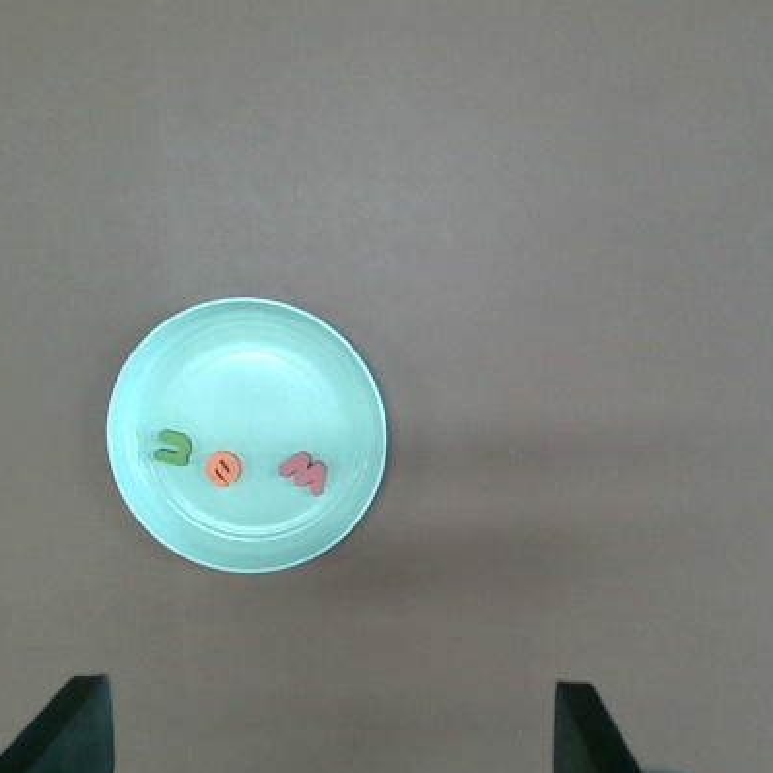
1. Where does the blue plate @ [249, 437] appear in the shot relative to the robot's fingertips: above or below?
above
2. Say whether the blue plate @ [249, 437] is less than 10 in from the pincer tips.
no
